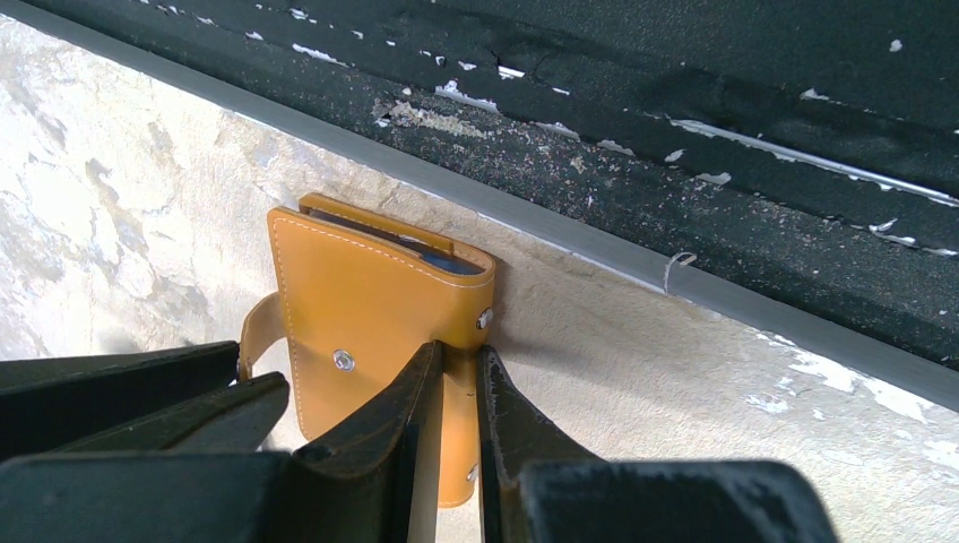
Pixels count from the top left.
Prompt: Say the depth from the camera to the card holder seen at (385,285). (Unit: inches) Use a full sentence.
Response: The camera sees the card holder seen at (385,285) at a depth of 5.6 inches.

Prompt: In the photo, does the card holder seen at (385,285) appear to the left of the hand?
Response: Yes

